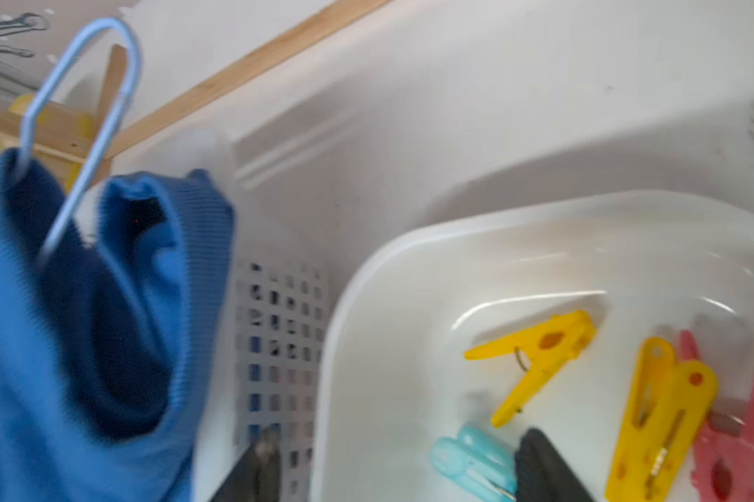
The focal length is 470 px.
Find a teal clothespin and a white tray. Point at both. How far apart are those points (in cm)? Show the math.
Teal clothespin: pixel (473, 458), depth ≈ 17.9 cm
White tray: pixel (585, 249), depth ≈ 16.0 cm
Gap in the image plane ≈ 8.4 cm
Depth gap = 17.9 - 16.0 = 1.9 cm
Total distance = √(gap in the image plane² + depth gap²) = √(8.4² + 1.9²) = 8.6 cm
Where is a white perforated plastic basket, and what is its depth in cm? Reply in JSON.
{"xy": [274, 316], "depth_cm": 21.1}
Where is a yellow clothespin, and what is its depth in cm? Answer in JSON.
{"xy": [673, 391], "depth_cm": 15.4}
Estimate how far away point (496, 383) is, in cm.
20.2
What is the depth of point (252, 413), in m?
0.178
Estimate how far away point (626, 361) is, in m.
0.177
